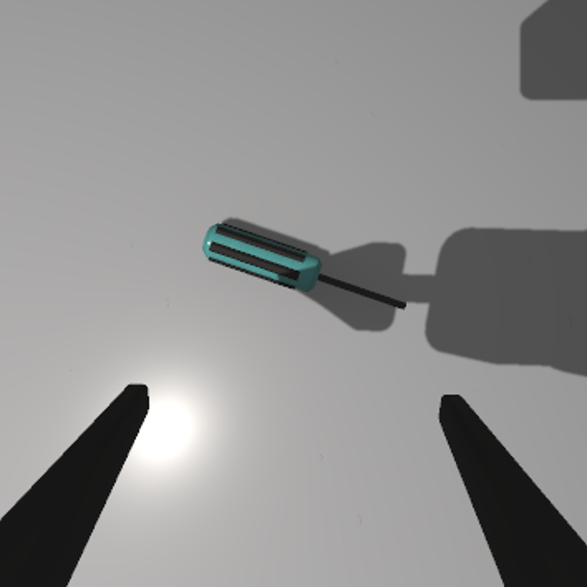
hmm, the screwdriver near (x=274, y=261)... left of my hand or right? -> left
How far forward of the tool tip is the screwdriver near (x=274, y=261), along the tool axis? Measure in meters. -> 0.112 m
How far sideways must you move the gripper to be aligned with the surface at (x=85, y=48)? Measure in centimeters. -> left by 13.1 cm
